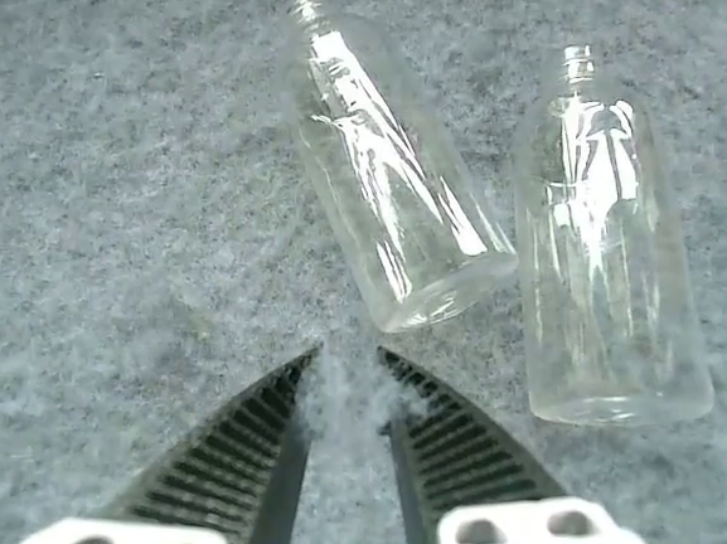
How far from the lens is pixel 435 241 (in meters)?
0.15

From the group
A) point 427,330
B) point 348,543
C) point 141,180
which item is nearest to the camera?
point 348,543

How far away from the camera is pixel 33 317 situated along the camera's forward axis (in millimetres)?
175

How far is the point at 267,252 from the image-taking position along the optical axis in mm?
181

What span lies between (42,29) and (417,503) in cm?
22.3

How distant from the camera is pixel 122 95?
0.20 m

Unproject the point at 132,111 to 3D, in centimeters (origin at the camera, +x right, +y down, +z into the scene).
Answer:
(-8.2, -5.7, 20.2)

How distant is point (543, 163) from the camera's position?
192 millimetres

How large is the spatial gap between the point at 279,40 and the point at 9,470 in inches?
6.53

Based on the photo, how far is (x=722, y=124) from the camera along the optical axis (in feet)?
0.65

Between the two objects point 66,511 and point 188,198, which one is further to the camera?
point 188,198

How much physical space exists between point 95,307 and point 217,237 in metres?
0.04

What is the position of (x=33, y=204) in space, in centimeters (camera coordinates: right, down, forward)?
(-11.0, -2.2, 18.9)

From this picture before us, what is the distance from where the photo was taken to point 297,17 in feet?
0.66

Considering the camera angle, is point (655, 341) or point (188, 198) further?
point (188, 198)

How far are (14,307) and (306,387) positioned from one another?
0.11 m

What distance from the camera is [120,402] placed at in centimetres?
16.4

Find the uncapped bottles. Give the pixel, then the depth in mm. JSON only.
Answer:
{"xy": [397, 200], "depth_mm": 152}
